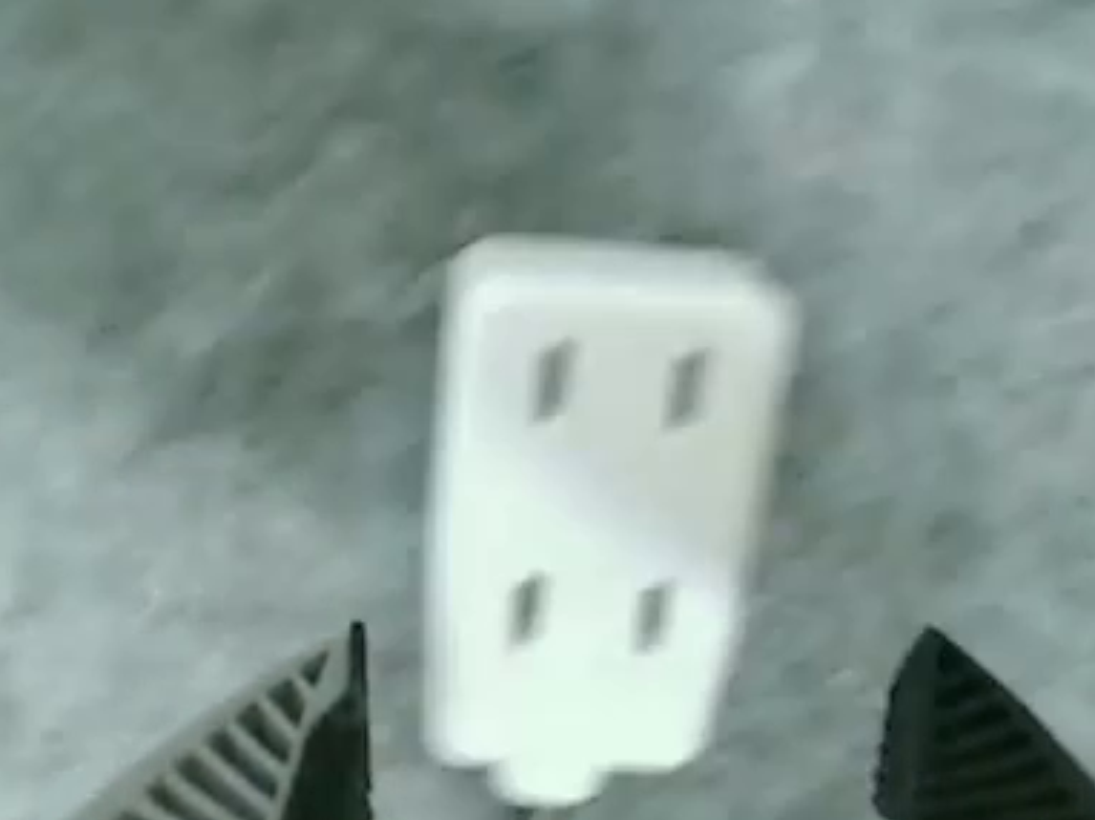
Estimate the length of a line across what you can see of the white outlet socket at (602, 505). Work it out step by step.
True size ≈ 6.0 cm
Edges: (574, 805), (627, 245)
Size in the image = √((627 - 574)² + (805 - 245)²) = 563 px
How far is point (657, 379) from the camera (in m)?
0.119
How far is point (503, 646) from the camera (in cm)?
12.9
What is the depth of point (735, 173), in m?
0.130
